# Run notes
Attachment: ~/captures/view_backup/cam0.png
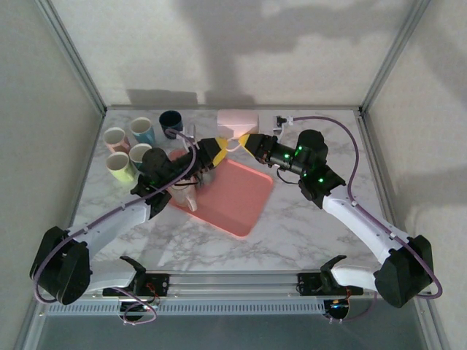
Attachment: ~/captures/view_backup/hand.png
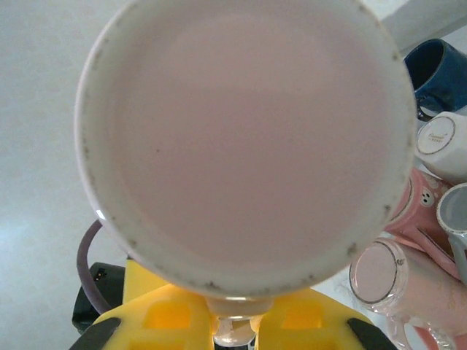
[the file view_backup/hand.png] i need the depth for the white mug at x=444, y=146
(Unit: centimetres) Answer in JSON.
{"estimate_cm": 30.5}
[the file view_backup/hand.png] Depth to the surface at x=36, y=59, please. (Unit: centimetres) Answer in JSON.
{"estimate_cm": 59.8}
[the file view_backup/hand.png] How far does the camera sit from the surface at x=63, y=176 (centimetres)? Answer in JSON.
{"estimate_cm": 62.2}
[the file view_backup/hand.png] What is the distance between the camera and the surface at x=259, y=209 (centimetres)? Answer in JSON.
{"estimate_cm": 6.0}
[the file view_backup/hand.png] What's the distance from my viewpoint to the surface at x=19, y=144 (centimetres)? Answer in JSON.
{"estimate_cm": 60.5}
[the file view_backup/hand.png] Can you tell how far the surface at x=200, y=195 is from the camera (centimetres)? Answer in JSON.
{"estimate_cm": 6.0}
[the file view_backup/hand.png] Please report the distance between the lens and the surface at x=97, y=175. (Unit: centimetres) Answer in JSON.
{"estimate_cm": 5.9}
